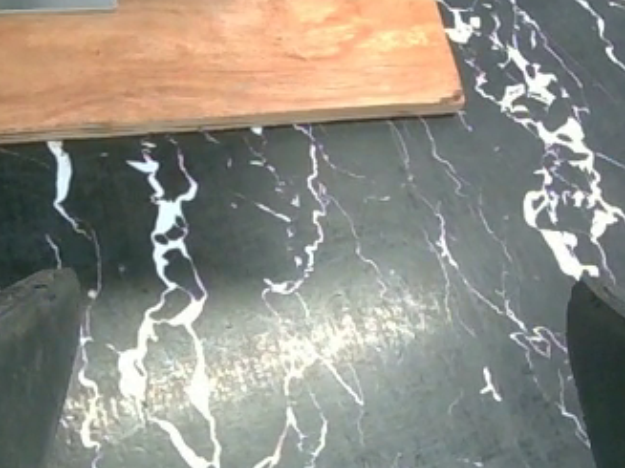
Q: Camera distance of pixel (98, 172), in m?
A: Close to 0.37 m.
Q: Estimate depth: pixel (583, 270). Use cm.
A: Close to 42 cm.
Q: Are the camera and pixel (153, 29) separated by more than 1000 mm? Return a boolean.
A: false
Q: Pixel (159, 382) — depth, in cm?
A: About 35 cm from the camera.
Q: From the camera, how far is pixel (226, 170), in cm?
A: Estimated at 39 cm.
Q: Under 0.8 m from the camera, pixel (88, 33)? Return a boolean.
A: true
